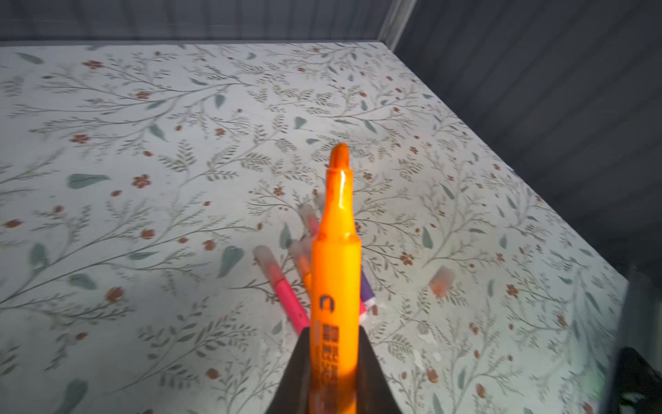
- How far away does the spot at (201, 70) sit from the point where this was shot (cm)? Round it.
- 36 centimetres
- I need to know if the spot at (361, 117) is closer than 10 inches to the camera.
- No
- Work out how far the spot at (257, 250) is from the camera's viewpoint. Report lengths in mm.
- 244 millimetres
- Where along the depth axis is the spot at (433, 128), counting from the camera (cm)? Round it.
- 48 centimetres
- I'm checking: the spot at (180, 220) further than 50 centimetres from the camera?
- No
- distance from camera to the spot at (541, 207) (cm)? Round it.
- 45 centimetres
